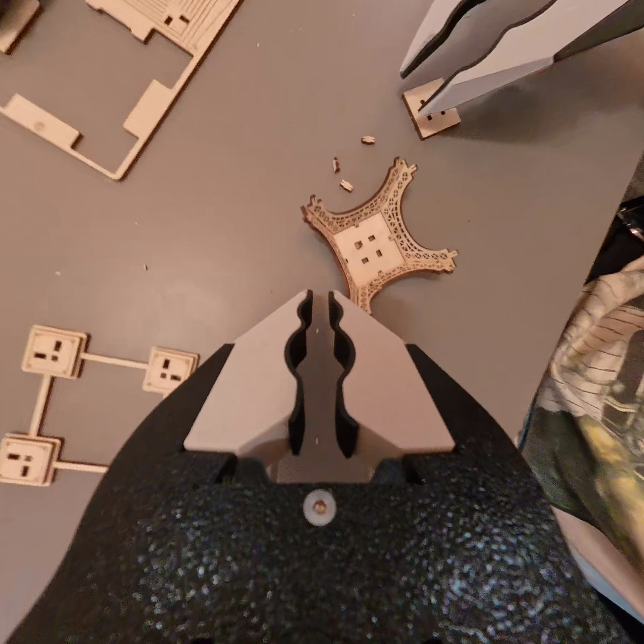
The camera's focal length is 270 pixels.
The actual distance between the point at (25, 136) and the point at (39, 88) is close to 2.7 cm.
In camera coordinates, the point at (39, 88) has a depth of 14.6 cm.
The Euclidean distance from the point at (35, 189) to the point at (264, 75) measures 14.6 cm.
